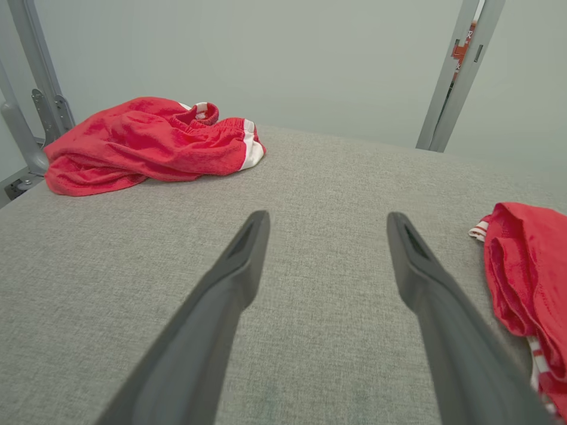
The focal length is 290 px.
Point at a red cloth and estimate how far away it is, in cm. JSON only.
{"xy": [153, 139], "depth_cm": 28.3}
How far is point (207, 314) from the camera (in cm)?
6.5
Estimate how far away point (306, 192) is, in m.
0.296
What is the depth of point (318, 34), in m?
0.627
